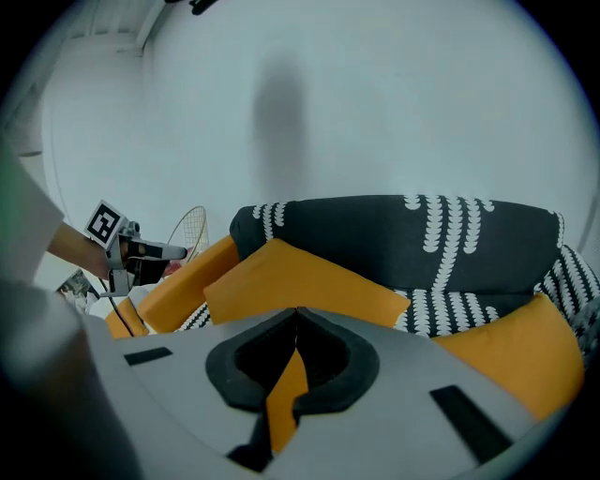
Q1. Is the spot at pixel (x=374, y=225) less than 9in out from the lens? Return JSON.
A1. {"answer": false}

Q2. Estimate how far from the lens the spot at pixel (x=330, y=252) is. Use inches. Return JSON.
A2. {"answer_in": 19.4}

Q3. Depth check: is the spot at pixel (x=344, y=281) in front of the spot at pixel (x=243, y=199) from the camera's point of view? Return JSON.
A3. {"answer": true}

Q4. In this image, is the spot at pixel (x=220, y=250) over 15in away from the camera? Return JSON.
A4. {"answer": true}

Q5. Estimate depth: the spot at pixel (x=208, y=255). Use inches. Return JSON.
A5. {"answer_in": 23.7}

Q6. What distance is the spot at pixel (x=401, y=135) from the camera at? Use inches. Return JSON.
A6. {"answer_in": 11.8}

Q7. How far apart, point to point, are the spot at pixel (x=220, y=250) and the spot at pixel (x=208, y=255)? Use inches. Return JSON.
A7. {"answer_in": 2.5}

